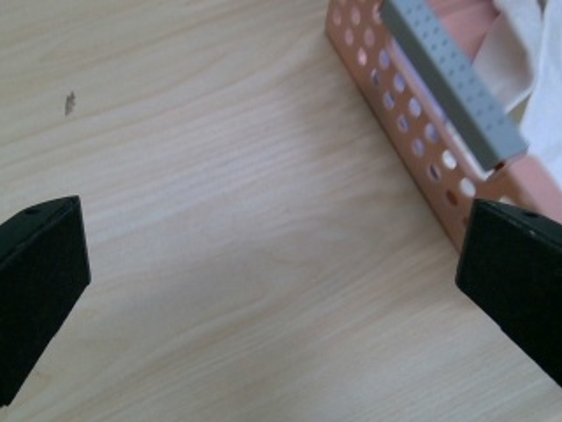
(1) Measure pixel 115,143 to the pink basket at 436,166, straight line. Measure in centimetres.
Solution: roughly 17.4cm
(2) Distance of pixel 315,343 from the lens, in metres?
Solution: roughly 0.191m
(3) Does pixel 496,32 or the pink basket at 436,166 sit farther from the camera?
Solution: pixel 496,32
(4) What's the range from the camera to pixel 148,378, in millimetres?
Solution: roughly 180mm
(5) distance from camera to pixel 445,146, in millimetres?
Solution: roughly 181mm
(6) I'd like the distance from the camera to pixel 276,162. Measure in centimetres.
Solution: roughly 21.8cm
